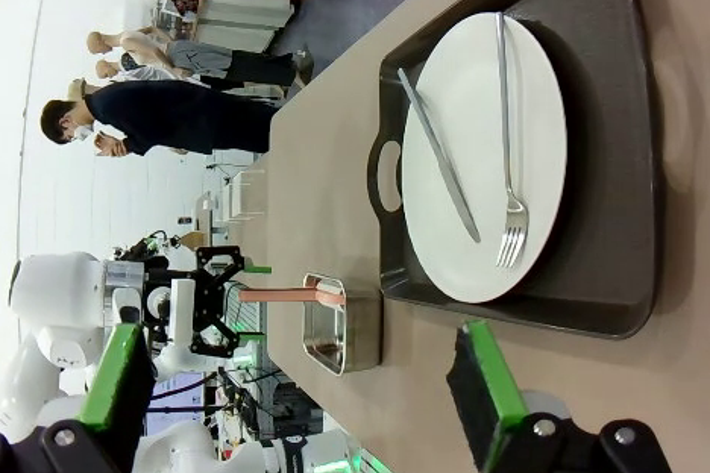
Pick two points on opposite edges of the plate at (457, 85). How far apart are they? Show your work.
Real size ≈ 23.6 cm
Opposite edges: (469, 302), (495, 38)
Size in pixels = √((495 − 469)² + (302 − 38)²) = 265 px
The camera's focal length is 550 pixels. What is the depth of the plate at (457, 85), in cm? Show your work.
Depth = focal length × real size ÷ size in pixels = 550 × 23.6 ÷ 265 = 49.0 cm
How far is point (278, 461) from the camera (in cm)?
107.2
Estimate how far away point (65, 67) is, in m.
4.237
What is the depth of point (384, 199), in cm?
71.5
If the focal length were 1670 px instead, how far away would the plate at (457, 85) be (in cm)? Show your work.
Depth = focal length × real size ÷ size in pixels = 1670 × 23.6 ÷ 265 = 148.7 cm
